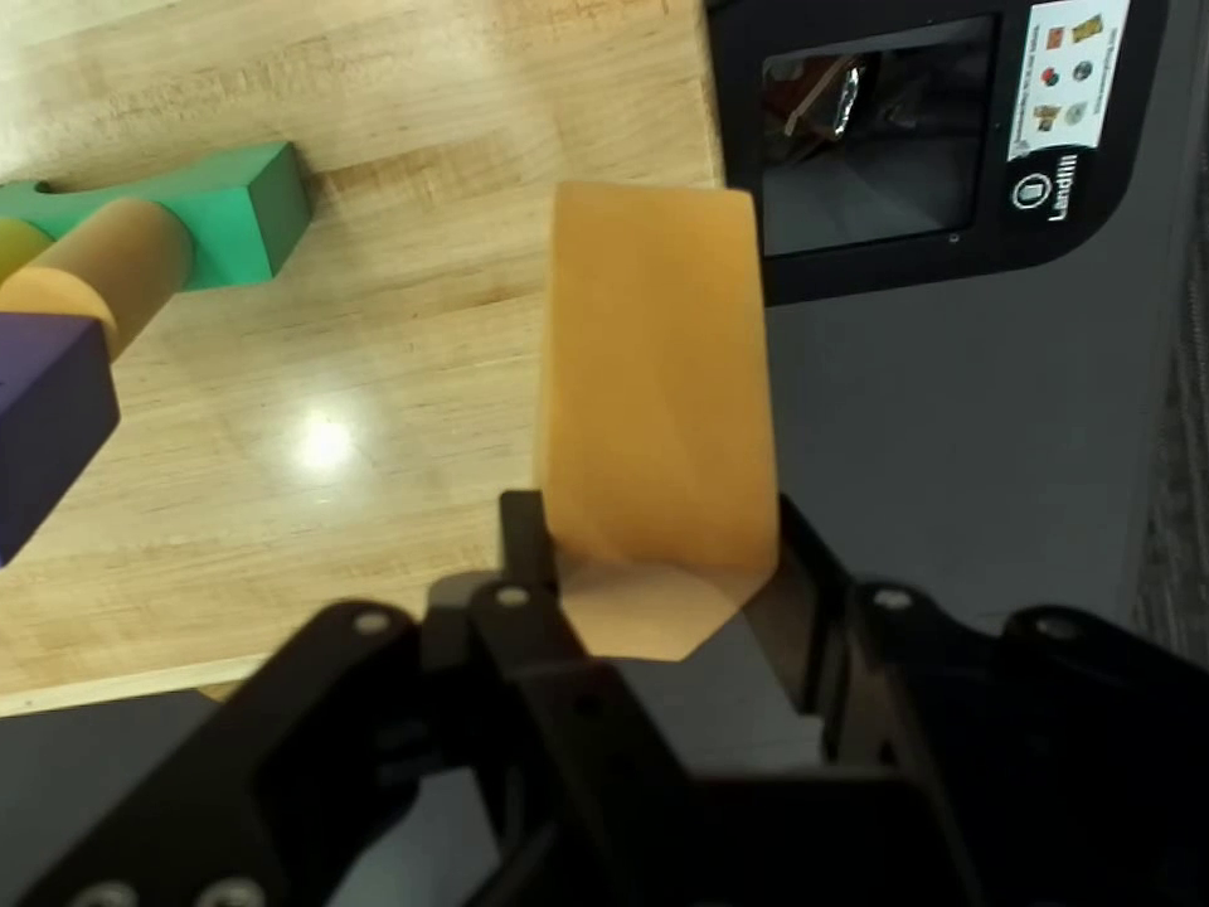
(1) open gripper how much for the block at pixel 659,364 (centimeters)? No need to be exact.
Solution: Looks like 4 cm.
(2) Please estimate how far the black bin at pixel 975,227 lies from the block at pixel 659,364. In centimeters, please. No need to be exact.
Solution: The distance is about 88 cm.
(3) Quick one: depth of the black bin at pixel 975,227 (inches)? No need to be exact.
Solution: Roughly 35 in.
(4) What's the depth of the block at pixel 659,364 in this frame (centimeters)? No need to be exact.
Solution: 17 cm or so.
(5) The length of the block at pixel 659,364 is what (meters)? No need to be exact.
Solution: I'd put the block at pixel 659,364 at 0.09 m.
